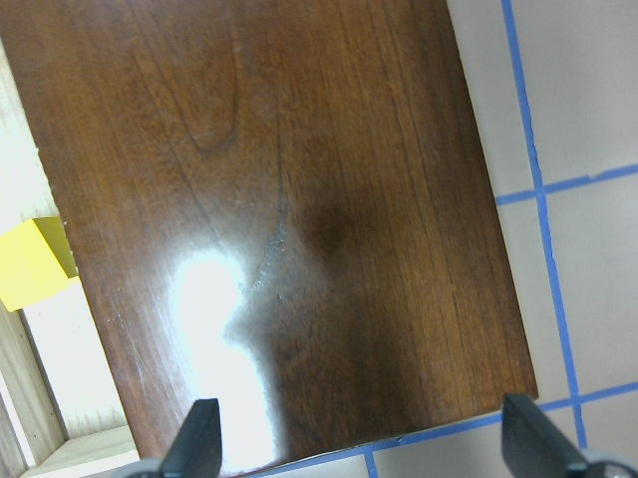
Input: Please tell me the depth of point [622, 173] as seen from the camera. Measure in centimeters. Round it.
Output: about 49 cm
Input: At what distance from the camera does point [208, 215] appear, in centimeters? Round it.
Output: about 28 cm
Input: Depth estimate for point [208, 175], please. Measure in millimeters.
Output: about 276 mm
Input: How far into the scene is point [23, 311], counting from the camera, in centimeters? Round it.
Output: about 37 cm
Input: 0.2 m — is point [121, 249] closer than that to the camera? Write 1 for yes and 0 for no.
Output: 0
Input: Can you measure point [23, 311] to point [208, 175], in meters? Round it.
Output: about 0.22 m
